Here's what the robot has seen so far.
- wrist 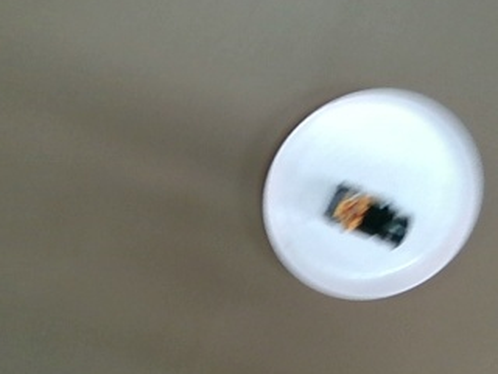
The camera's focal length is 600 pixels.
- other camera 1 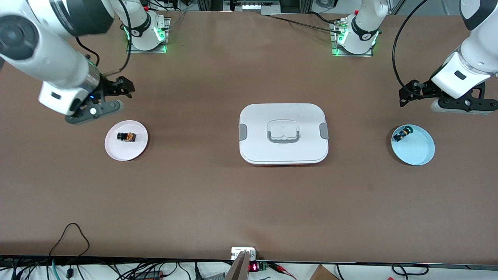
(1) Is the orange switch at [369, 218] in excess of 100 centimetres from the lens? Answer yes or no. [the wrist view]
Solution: No.
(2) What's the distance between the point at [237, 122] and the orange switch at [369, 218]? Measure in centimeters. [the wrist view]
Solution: Approx. 14.3 centimetres.
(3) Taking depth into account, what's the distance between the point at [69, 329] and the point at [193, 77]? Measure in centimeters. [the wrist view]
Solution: Approx. 26.2 centimetres.
